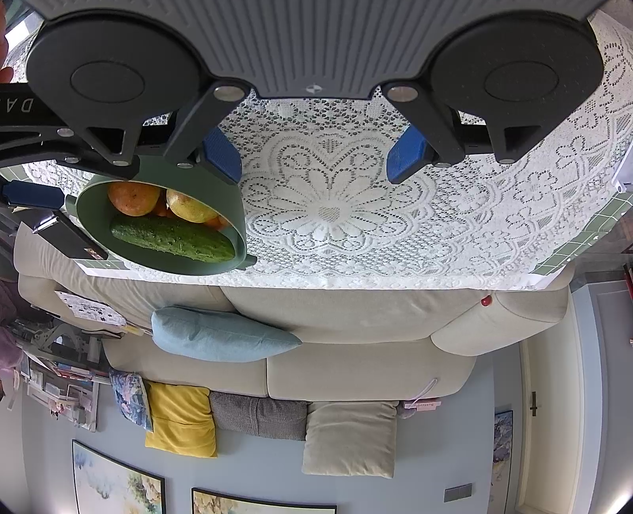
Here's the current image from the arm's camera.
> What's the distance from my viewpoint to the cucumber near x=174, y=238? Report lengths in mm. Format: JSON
{"value_mm": 292}
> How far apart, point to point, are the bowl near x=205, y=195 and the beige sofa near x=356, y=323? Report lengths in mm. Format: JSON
{"value_mm": 694}
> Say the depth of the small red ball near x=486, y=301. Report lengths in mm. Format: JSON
{"value_mm": 740}
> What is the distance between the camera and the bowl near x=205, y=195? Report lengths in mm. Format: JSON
{"value_mm": 225}
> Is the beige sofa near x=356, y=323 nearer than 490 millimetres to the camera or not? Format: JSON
{"value": false}
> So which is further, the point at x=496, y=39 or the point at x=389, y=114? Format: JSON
{"value": "point at x=389, y=114"}
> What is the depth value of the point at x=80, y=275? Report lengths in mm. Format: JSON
{"value_mm": 719}
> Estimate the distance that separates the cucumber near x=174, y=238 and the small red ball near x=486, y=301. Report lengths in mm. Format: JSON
{"value_mm": 801}
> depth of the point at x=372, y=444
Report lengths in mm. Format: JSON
{"value_mm": 1160}
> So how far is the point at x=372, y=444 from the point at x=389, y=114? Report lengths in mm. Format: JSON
{"value_mm": 1406}
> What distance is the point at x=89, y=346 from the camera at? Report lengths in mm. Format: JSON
{"value_mm": 1302}
